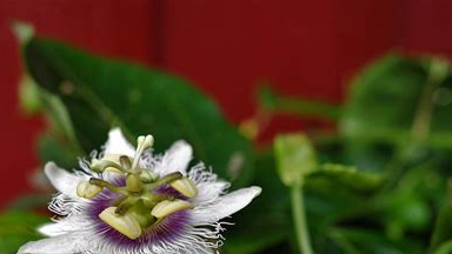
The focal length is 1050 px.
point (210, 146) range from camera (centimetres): 38
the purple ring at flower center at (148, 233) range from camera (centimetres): 28
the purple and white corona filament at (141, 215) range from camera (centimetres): 28
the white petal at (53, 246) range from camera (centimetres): 28
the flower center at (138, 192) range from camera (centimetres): 28
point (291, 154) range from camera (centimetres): 36
